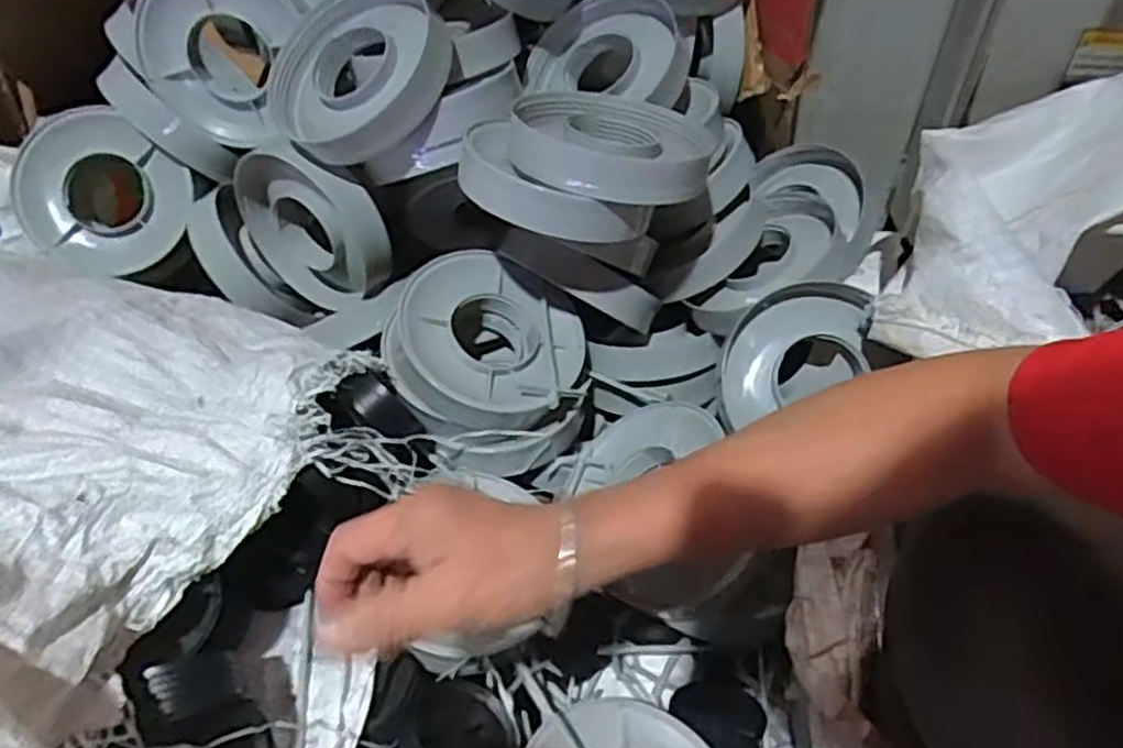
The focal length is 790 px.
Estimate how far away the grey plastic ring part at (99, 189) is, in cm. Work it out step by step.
Opposite edges: (10, 192), (196, 192)
Real size ≈ 17.5 cm
Size in the image = 196 - 10 = 186 px
Depth = focal length * real size / size in the image = 790 * 17.5 / 186 = 74.3 cm
